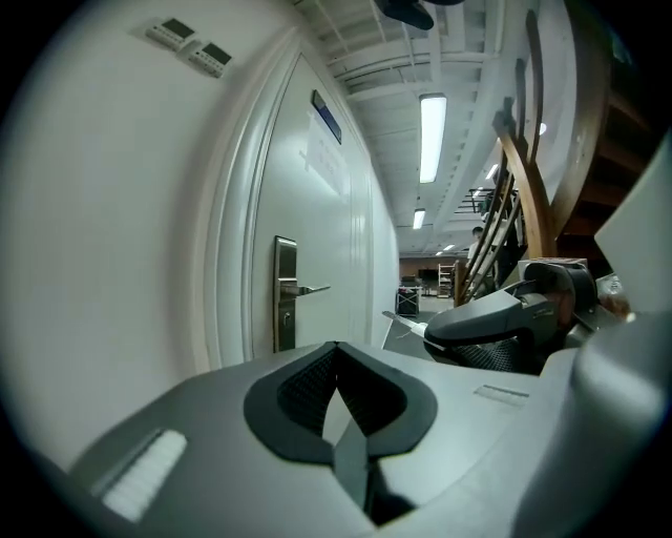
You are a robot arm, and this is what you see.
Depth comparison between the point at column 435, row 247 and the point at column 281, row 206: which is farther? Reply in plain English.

The point at column 435, row 247 is further.

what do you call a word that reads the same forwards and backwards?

a palindrome

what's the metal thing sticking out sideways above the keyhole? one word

handle

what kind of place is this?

an indoor hallway or workspace

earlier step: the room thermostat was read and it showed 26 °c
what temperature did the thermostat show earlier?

26 °c

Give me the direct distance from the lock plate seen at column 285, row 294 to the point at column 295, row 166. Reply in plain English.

roughly 14.1 inches

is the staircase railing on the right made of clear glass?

no, it's brown and looks wooden

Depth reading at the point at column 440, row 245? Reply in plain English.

144.5 inches from the camera.

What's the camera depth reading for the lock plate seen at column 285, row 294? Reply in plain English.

Roughly 14.6 inches from the viewpoint.

